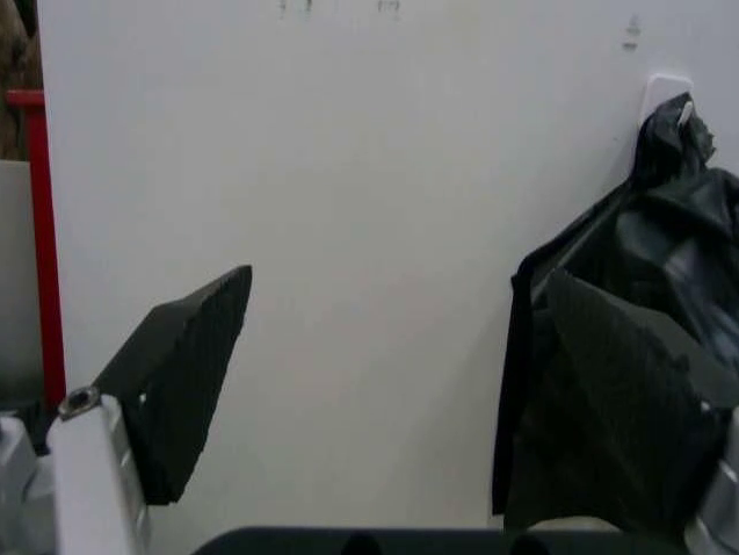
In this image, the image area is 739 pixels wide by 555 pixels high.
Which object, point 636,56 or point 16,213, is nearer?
point 636,56

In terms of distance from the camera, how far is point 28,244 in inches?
27.68

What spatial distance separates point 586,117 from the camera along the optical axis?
446 millimetres

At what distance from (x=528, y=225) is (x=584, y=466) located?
0.234 meters

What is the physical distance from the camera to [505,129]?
452 millimetres

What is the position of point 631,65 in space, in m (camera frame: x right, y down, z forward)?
(0.306, -0.185, 0.437)

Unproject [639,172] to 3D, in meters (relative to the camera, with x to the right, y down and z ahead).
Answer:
(0.315, -0.092, 0.435)

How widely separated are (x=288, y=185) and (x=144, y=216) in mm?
193

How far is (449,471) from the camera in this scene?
51.8 centimetres

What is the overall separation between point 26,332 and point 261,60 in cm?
69.4

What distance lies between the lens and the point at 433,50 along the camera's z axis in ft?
1.453

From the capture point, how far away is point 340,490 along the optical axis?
529 mm

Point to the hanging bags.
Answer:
(630, 324)

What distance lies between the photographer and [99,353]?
0.513 meters

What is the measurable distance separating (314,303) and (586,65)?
39.2 cm

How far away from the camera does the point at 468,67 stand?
0.444 metres
